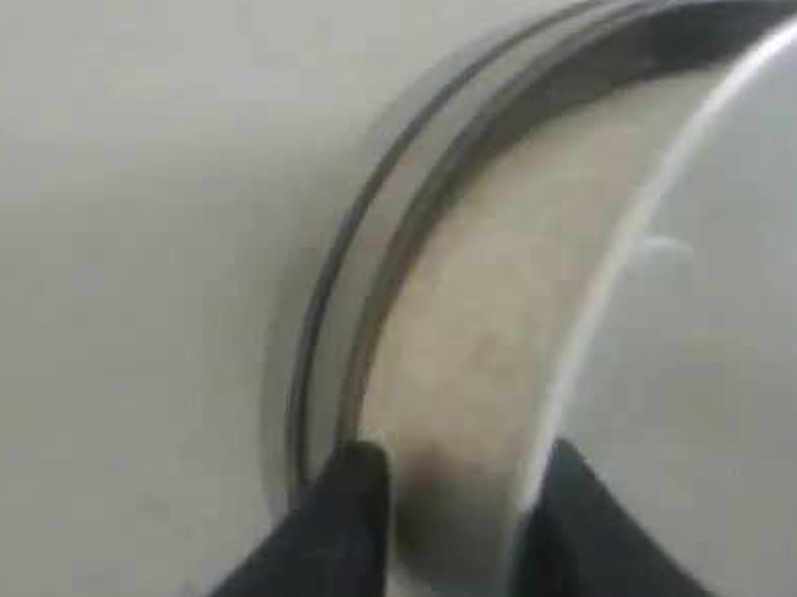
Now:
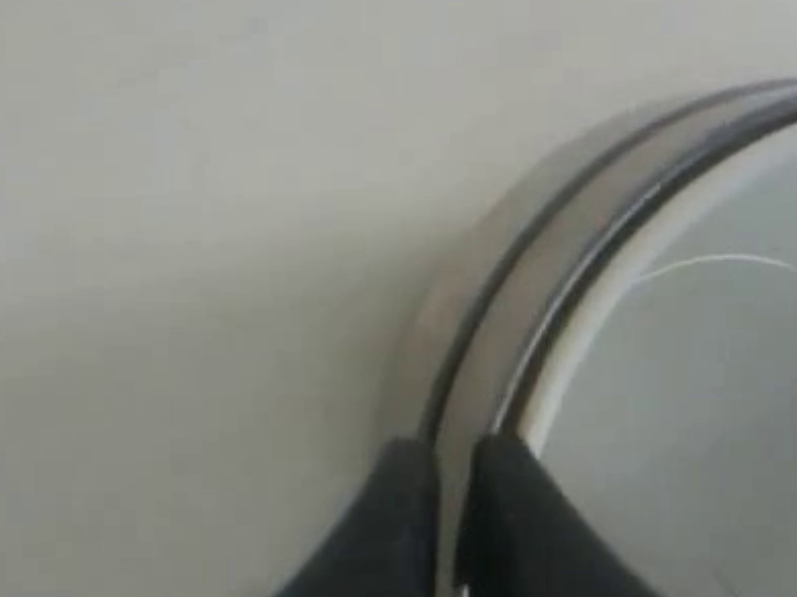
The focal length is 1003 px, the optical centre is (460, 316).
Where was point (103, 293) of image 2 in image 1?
[3, 197]
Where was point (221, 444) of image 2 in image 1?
[123, 353]
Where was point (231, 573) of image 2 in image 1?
[132, 480]
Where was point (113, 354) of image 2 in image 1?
[13, 259]
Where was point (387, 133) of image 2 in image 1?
[295, 54]
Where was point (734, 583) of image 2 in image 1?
[623, 502]
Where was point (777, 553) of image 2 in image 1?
[664, 473]
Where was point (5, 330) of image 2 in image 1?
out of view
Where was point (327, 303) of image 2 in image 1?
[233, 219]
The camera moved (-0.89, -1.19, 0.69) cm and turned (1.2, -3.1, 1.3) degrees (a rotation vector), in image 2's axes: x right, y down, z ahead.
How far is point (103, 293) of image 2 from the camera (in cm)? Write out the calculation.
Match in image 1: (3, 197)
Lens distortion: small
Without the rotation = (3, 197) rotated by (-1.2, 3.1, -1.3) degrees = (66, 230)
Parallax in y = 230 - 293 = -63 px
Pixels from centre = 230 - 316 = -86 px
Depth = (focal length * move down - pixels from centre * move ahead) / parallax = (1003 * (-1.19) - (-86) * 0.69) / (-63) = (-1193.57 - (-59.34)) / (-63) = -1134.23 / (-63) = 18.0 cm
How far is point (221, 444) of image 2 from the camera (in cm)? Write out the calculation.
Match in image 1: (123, 353)
Lens distortion: small
Without the rotation = (123, 353) rotated by (-1.2, 3.1, -1.3) degrees = (183, 380)
Parallax in y = 380 - 444 = -64 px
Pixels from centre = 380 - 316 = 64 px
Depth = (focal length * move down - pixels from centre * move ahead) / parallax = (1003 * (-1.19) - 64 * 0.69) / (-64) = (-1193.57 - 44.16) / (-64) = -1237.73 / (-64) = 19.3 cm
